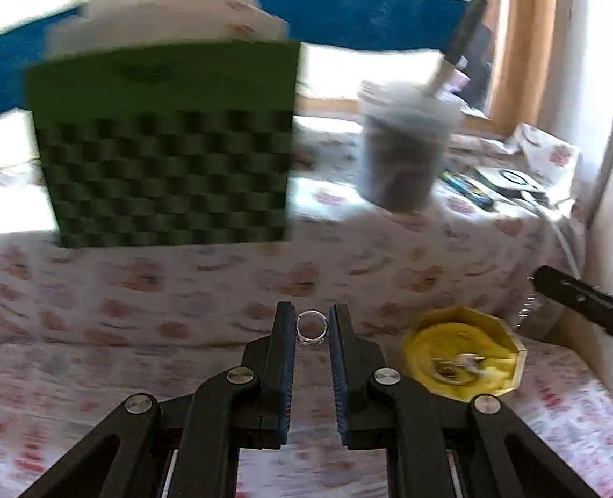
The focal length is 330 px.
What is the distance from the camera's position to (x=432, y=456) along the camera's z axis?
0.052 m

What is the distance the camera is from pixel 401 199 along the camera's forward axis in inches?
10.94

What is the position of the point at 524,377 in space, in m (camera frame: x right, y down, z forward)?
(0.251, 0.154, 0.301)

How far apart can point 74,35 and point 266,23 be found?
0.117m

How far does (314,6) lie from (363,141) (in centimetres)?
12.6

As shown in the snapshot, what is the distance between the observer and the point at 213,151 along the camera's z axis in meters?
0.178

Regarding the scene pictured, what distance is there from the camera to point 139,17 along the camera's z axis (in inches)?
5.31

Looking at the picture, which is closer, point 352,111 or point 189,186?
point 189,186

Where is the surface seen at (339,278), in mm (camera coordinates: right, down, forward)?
(29, 26, 290)

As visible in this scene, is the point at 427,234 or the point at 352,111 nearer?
the point at 427,234

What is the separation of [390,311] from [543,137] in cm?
31.5

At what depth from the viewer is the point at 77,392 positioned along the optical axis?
233 mm

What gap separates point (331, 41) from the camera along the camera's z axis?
24.2cm

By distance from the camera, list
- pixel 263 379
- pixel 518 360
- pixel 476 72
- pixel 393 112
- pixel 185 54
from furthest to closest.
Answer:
pixel 476 72 > pixel 518 360 > pixel 393 112 > pixel 185 54 > pixel 263 379

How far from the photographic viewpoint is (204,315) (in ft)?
0.940

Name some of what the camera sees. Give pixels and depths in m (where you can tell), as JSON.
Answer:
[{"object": "octagonal yellow box", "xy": [463, 360]}, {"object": "green checkered box", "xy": [170, 170], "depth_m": 0.179}, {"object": "small silver ring", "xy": [311, 328]}, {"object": "printed cloth", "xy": [41, 401]}]

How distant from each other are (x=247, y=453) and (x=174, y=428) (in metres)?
0.203

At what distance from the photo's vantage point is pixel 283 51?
151mm
